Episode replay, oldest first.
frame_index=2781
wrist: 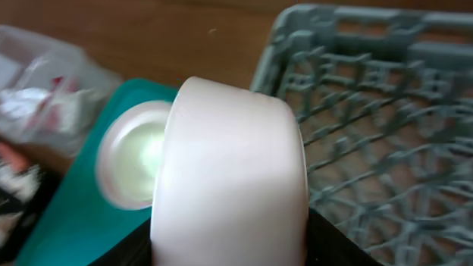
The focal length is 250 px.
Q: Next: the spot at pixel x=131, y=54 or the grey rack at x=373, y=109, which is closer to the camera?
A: grey rack at x=373, y=109
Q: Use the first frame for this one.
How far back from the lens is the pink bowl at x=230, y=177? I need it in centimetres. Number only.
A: 7.6
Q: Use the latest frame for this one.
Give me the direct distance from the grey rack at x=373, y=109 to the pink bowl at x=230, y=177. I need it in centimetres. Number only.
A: 32.5
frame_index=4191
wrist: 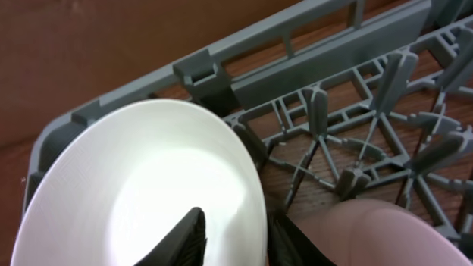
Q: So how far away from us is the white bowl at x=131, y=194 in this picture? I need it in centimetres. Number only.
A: 14.2
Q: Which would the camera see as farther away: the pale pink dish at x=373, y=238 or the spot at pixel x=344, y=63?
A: spot at pixel x=344, y=63
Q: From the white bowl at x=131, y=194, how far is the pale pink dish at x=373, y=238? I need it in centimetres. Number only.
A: 12.6
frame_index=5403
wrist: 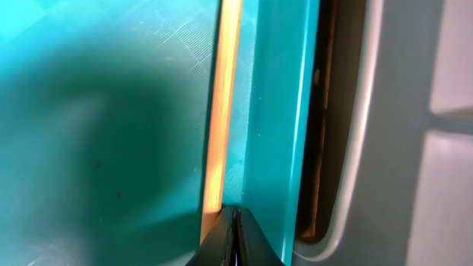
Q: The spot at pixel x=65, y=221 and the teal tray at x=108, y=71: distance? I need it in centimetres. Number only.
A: 5.0
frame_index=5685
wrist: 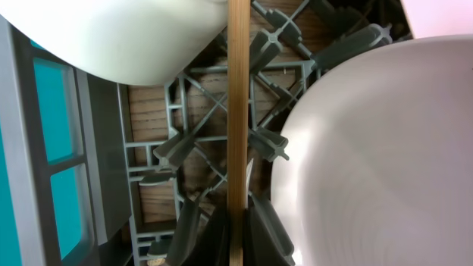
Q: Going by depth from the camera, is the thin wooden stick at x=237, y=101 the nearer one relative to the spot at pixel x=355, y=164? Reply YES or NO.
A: YES
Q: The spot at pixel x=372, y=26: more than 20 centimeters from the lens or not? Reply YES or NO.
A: NO
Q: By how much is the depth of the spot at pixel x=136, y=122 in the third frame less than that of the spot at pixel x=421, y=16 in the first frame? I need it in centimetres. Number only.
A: 18.7
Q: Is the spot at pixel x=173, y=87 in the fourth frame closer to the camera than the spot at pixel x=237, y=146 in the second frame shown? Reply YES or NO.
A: NO
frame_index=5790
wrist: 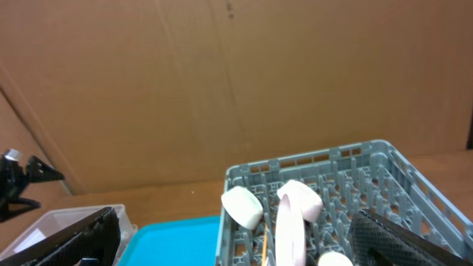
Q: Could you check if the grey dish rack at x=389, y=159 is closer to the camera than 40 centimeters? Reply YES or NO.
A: NO
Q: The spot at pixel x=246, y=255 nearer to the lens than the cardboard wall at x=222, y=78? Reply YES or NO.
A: YES
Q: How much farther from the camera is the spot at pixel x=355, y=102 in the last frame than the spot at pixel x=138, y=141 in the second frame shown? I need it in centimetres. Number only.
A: 58.9
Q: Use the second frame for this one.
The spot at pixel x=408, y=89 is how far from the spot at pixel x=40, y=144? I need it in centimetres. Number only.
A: 30.2
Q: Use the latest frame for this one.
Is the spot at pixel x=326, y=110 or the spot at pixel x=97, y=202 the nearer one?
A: spot at pixel x=326, y=110
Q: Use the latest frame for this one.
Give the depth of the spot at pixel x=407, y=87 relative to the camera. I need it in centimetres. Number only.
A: 68.4
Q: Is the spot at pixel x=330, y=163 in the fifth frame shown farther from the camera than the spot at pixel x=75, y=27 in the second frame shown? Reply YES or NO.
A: YES
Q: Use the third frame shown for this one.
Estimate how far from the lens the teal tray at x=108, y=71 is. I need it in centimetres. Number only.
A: 7.7
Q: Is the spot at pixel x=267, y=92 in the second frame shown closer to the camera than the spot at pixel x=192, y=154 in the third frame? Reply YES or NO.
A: NO
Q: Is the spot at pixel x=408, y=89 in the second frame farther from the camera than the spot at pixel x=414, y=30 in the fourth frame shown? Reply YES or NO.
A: YES
